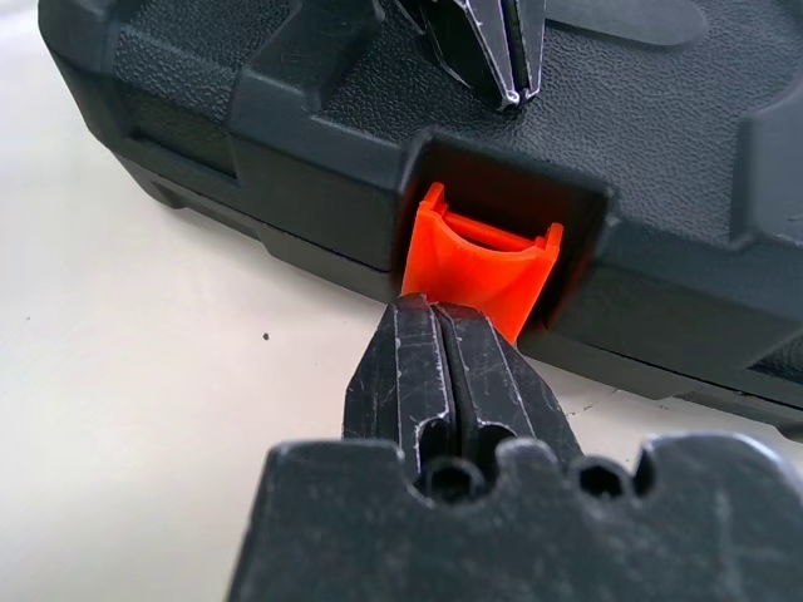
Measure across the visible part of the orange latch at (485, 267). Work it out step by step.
Physical size ≈ 2.7 cm
Edges: (410, 241), (544, 287)
Size in the image = √((544 - 410)² + (287 - 241)²) = 142 px
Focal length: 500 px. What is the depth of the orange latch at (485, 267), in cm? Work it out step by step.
Depth = focal length × physical size / size in the image = 500 × 2.7 / 142 = 9.5 cm
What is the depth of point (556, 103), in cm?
9.8
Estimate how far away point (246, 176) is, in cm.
10.8
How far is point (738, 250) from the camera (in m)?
0.09
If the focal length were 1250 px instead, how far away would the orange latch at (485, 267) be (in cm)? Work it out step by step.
Depth = focal length × physical size / size in the image = 1250 × 2.7 / 142 = 23.8 cm
